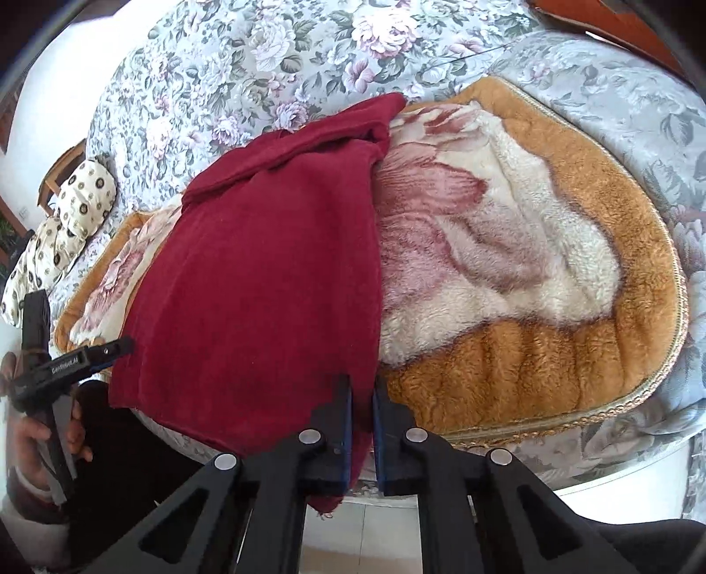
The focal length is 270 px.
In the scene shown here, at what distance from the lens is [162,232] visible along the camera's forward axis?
1.369 ft

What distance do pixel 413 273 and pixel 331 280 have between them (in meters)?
0.05

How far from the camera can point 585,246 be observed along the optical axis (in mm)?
107

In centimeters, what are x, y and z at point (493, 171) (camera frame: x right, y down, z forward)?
(11.2, -11.5, 17.9)

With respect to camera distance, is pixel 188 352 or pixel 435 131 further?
pixel 435 131

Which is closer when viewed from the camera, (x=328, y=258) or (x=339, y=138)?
(x=328, y=258)

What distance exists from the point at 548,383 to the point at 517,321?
3.5 centimetres

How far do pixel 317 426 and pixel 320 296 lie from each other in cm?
8.7

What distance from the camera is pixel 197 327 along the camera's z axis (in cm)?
18.6

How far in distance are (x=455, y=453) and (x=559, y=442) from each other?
0.299 feet

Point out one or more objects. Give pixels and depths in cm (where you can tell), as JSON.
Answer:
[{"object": "spotted cream pillow", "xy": [66, 220]}, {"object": "grey floral bedspread", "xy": [264, 58]}, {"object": "blanket", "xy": [529, 274], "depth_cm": 12.7}]

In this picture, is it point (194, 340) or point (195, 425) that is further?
point (194, 340)

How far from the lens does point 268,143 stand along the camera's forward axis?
15.63 inches

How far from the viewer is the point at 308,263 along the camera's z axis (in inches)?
6.78

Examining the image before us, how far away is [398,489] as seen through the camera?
0.07 m

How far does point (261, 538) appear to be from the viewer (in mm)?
40

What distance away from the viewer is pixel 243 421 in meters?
0.14

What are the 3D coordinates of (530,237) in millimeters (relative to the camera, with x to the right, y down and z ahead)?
(107, -47, 137)
